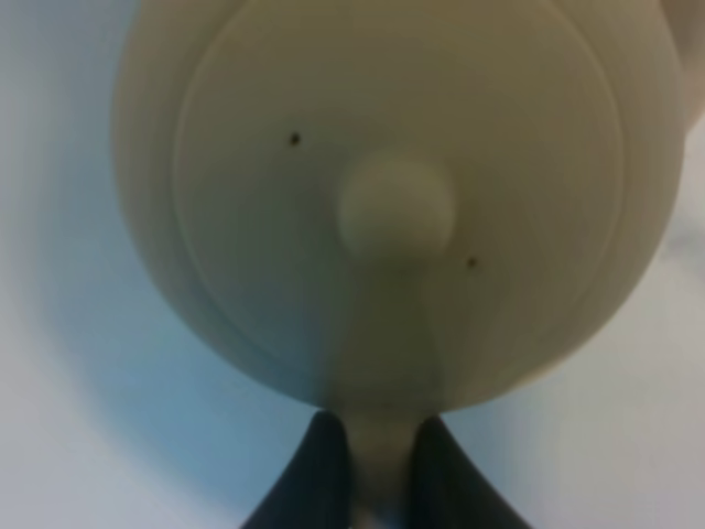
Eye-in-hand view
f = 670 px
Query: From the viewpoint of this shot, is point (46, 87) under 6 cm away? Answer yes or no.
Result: No.
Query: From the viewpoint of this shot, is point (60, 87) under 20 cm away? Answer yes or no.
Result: Yes.
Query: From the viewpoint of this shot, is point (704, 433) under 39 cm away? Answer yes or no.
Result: Yes.
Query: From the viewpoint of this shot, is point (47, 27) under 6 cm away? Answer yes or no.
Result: No.
